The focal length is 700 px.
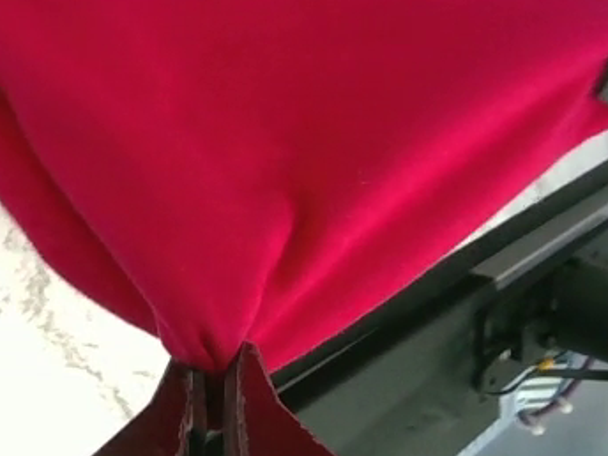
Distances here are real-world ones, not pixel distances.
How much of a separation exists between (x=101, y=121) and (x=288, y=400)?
0.724 feet

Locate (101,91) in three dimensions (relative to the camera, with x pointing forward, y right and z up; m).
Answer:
(0.153, -0.045, 0.031)

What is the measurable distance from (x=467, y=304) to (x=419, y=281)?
48 millimetres

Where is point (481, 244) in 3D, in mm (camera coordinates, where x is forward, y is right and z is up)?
(451, 110, -11)

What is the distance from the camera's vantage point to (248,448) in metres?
0.09

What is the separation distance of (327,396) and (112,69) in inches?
9.28

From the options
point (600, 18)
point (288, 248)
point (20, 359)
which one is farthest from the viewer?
point (20, 359)

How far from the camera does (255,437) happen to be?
0.09m

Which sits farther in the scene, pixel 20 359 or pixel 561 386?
pixel 561 386

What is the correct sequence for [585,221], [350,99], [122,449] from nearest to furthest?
[122,449] → [350,99] → [585,221]

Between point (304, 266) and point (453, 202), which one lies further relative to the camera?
point (453, 202)

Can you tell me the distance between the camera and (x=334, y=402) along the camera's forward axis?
1.170 feet

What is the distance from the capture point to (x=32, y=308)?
0.23 metres

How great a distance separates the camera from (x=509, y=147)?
0.606ft

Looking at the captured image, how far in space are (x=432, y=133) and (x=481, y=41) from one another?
0.04 metres

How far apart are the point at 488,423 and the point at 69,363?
0.34 metres

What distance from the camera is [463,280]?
445 mm

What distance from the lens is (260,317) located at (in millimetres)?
145

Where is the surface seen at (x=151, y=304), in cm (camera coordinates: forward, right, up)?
(13.4, -3.0, -1.5)

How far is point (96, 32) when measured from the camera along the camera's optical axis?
0.17 m

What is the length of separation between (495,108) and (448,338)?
27.1 centimetres

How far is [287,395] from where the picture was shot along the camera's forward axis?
1.109 feet

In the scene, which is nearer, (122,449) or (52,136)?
(122,449)
